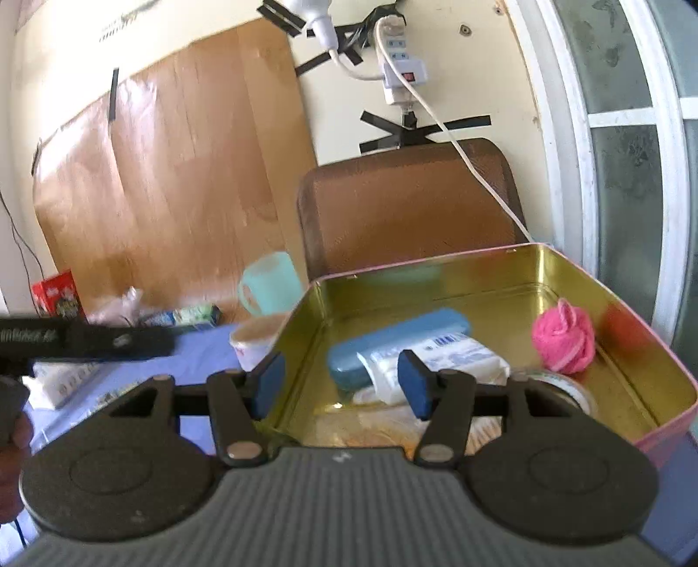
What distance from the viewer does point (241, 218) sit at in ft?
1.861

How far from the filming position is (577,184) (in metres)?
0.437

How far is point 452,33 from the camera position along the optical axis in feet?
1.357

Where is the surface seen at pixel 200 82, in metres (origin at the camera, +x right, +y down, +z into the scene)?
(-0.261, -0.357, 0.473)

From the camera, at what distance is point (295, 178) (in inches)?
20.95

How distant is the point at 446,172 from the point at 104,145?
70.3cm

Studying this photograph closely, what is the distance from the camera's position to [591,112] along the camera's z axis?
347 millimetres

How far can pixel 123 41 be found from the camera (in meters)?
0.442

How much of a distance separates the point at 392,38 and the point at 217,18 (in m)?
0.337

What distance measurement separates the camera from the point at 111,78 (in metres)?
0.474

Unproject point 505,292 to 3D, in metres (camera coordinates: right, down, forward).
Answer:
(0.211, 0.019, 0.384)

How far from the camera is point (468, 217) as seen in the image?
0.485 metres

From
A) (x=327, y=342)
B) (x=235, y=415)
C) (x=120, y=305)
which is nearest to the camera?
(x=235, y=415)

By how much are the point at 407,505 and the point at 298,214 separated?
52.5cm

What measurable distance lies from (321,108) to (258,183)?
0.561ft

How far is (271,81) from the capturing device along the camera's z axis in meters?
0.468

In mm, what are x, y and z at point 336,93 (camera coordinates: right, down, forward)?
(-10, -305, 478)

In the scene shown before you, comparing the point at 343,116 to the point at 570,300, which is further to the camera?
the point at 343,116

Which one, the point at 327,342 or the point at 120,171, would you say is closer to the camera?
the point at 327,342

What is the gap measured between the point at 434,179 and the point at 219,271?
1.423 feet

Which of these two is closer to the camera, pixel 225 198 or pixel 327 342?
pixel 327 342

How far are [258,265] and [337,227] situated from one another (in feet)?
0.475

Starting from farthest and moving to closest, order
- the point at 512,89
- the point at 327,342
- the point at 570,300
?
1. the point at 512,89
2. the point at 327,342
3. the point at 570,300
